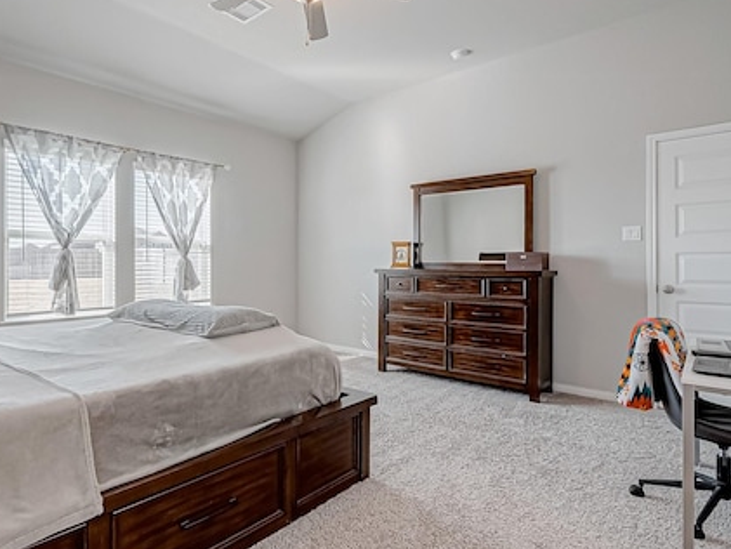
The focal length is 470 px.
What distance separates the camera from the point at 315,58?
166 inches

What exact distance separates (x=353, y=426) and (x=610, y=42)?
12.0 feet

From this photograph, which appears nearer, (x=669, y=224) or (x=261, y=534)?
(x=261, y=534)

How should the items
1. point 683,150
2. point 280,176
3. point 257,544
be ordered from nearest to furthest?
point 257,544
point 683,150
point 280,176

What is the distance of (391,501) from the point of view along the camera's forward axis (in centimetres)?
224

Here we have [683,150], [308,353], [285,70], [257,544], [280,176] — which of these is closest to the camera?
[257,544]

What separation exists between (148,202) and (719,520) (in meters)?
4.56

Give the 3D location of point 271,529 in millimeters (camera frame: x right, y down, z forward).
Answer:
(-389, 1023, 1905)

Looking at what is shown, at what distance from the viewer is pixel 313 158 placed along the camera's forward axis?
19.1 ft

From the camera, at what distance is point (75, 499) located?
1.27m

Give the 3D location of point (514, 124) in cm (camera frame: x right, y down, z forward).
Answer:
(131, -137, 443)

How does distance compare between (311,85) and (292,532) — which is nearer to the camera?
(292,532)

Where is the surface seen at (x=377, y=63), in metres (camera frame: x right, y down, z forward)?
(0.09, -1.97, 4.39)

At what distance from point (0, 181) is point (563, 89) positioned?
183 inches

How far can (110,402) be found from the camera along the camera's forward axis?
4.59 feet

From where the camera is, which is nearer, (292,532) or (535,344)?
(292,532)

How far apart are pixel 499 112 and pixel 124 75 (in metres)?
3.40

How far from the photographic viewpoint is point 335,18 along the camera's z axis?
354cm

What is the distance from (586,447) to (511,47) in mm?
3221

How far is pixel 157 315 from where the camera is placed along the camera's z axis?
8.22ft

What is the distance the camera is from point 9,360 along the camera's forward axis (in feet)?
5.75

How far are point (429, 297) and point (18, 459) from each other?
11.9 ft

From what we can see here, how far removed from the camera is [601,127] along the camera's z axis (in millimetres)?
4058
